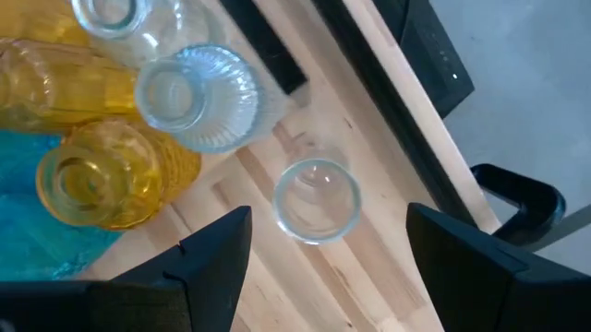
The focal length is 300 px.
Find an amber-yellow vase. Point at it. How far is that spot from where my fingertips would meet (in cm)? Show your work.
Where the fingertips would meet: pixel (330, 217), depth ≈ 10.9 cm
Amber-yellow vase: pixel (117, 170), depth ≈ 16.1 cm
Ahead = object depth − fingertip depth = 16.1 − 10.9 = 5.2 cm
Right of the fingertips ≈ -11.0 cm
Down from the fingertips ≈ -1.6 cm
Distance = √(ahead² + right² + down²) = √(5.2² + (-11.0)² + (-1.6)²) = 12.3 cm
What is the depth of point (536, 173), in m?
1.108
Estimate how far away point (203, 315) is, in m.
0.067
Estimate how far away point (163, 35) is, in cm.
15.7
